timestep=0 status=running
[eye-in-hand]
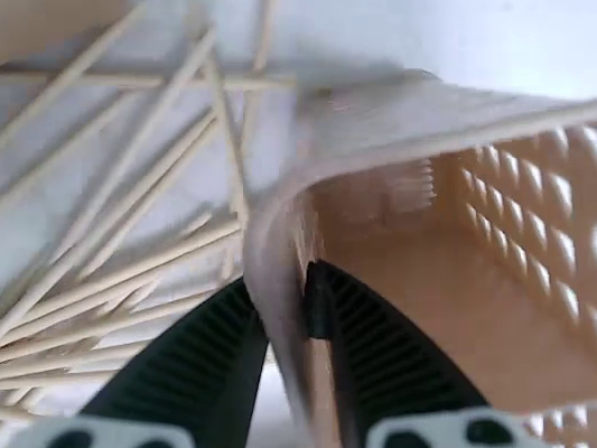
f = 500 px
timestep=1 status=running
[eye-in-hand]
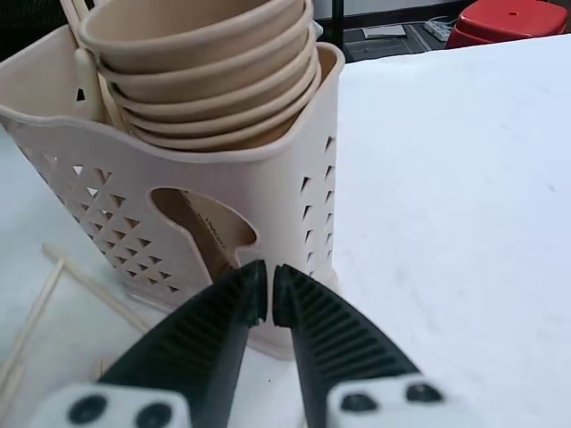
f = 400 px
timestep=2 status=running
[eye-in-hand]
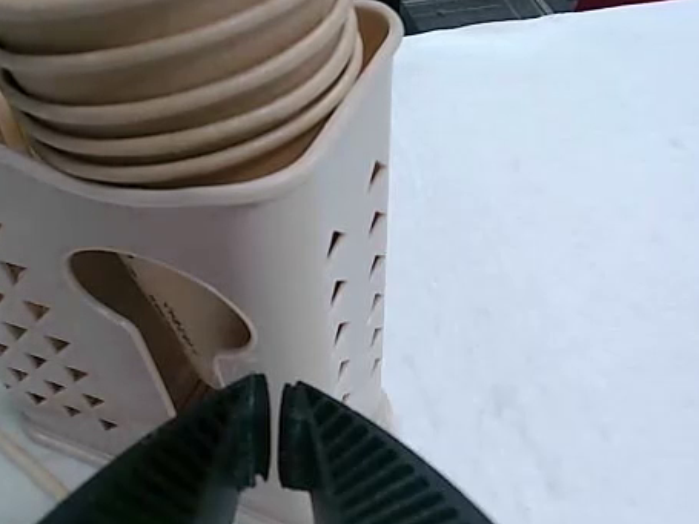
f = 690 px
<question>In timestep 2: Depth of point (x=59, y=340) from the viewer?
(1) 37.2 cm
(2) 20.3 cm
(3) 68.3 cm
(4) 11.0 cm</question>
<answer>(2)</answer>
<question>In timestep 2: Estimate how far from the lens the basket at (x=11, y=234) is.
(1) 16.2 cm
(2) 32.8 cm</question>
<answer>(1)</answer>
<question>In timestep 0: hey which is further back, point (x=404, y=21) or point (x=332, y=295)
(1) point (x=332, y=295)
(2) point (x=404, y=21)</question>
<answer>(2)</answer>
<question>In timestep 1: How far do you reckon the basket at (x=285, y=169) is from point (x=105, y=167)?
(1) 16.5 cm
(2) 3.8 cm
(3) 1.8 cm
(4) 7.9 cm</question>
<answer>(4)</answer>
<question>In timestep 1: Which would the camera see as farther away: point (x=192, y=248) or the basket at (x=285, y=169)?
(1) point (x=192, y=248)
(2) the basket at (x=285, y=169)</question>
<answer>(1)</answer>
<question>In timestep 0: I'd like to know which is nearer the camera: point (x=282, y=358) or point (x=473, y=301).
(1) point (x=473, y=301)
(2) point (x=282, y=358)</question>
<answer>(2)</answer>
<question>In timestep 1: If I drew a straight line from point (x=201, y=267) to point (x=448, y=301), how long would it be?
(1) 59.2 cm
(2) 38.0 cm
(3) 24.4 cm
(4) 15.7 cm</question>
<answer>(4)</answer>
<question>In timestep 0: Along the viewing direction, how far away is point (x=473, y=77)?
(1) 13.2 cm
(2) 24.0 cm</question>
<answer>(2)</answer>
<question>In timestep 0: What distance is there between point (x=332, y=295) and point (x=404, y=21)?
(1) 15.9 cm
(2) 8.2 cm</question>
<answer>(1)</answer>
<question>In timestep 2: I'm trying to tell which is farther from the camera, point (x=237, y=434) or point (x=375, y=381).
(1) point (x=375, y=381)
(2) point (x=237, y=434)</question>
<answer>(1)</answer>
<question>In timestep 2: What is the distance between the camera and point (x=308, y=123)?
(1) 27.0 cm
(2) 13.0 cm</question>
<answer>(2)</answer>
